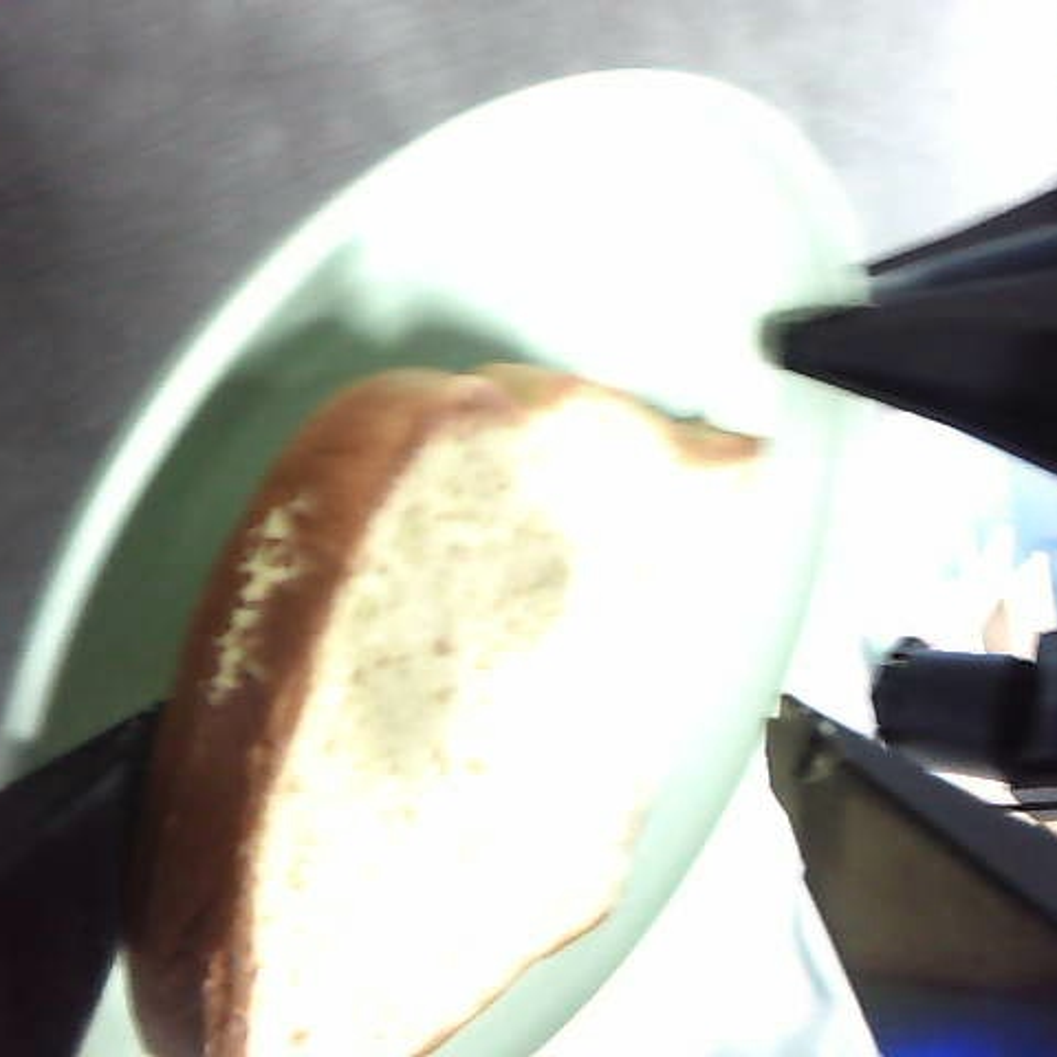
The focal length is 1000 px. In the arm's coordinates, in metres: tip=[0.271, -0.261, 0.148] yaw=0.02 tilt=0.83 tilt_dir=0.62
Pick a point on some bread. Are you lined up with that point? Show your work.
Bread: pixel (417, 729)
Where the gripper would land, going straight down: (473, 731)
Offset right in the picture ≈ -0.016 m
Offset up in the picture ≈ 0.002 m
Picture right, in the arm's axes = (cos(yaw), sin(yaw)) = (cos(0.02), sin(0.02)) = (1.000, 0.020)
Picture up, in the arm's axes = (-sin(yaw), cos(yaw)) = (-0.020, 1.000)
Move = offset right * picture right + offset up * picture up = -0.016 * (1.000, 0.020) + 0.002 * (-0.020, 1.000) = (-0.016, 0.002) m
Target = tip + move = (0.271, -0.261) + (-0.016, 0.002) = (0.255, -0.259) m
Length of the move = sqrt((-0.016)^2 + 0.002^2) = 0.016 m
Lined up (within 0.02 m)? 0.016 < 0.02, so yes
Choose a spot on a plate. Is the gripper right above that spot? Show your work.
Plate: pixel (635, 243)
Where the gripper would land, going straight down: (473, 731)
Offset right in the picture ≈ 0.047 m
Offset up in the picture ≈ 0.080 m
Picture right, in the arm's axes = (cos(yaw), sin(yaw)) = (cos(0.02), sin(0.02)) = (1.000, 0.020)
Picture up, in the arm's axes = (-sin(yaw), cos(yaw)) = (-0.020, 1.000)
Move = offset right * picture right + offset up * picture up = 0.047 * (1.000, 0.020) + 0.080 * (-0.020, 1.000) = (0.045, 0.081) m
Target = tip + move = (0.271, -0.261) + (0.045, 0.081) = (0.316, -0.180) m
Length of the move = sqrt(0.045^2 + 0.081^2) = 0.093 m
Lined up (within 0.02 m)? 0.093 >= 0.02, so no
